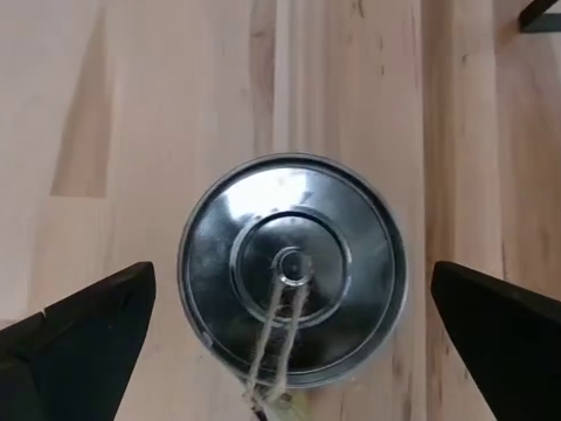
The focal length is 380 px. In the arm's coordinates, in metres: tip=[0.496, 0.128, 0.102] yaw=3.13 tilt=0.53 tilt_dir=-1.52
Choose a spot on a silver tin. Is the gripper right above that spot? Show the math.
Silver tin: at (290, 268)
Where the gripper would land: (299, 276)
Gap right in the image ≈ -0.003 m
Gap up in the image ≈ 0.003 m
Image right, in the arm's axes = (cos(yaw), sin(yaw)) = (cos(3.13), sin(3.13)) = (-1.000, 0.012)
Image up, in the arm's axes = (-sin(yaw), cos(yaw)) = (-0.012, -1.000)
Move = gap right × image right + gap up × image up = -0.003 × (-1.000, 0.012) + 0.003 × (-0.012, -1.000) = (0.003, -0.003) m
Target = tip + move = (0.496, 0.128) + (0.003, -0.003) = (0.499, 0.125) m
Length of the move = √(0.003² + (-0.003)²) = 0.004 m
Lined up (within 0.02 m)? 0.004 < 0.02, so yes
